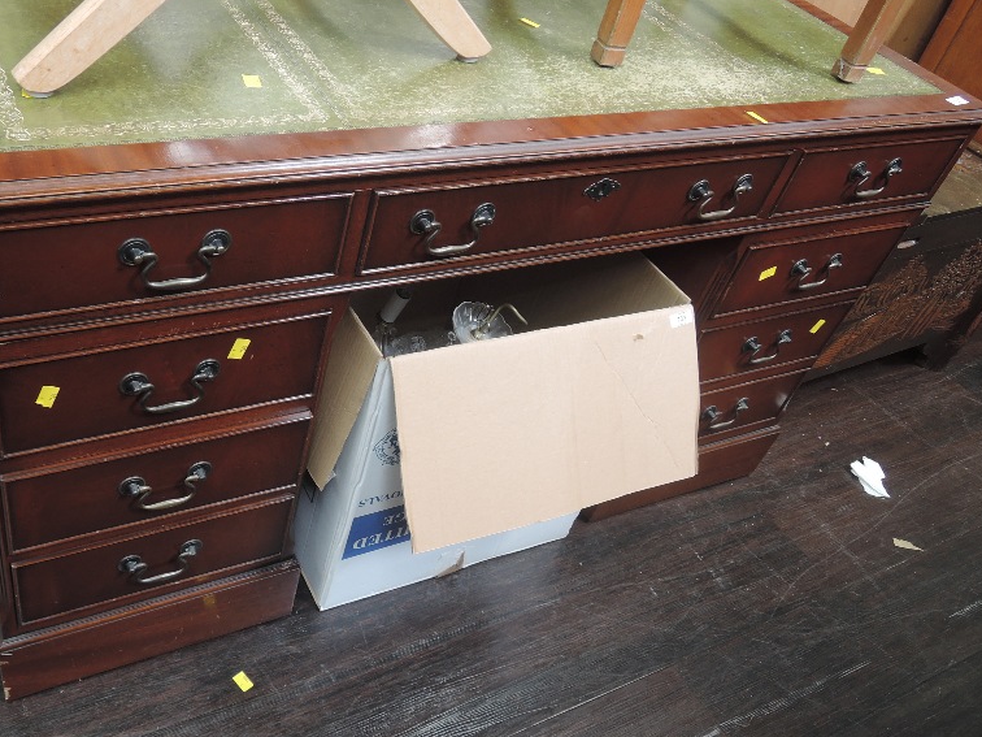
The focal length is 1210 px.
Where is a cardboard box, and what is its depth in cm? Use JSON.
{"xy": [494, 423], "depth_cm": 160.7}
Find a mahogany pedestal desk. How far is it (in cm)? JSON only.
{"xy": [257, 271], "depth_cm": 137.5}
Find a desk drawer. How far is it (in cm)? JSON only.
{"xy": [561, 208], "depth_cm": 151.0}
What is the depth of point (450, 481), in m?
1.60
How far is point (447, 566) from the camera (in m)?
1.97
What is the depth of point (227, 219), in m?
1.31
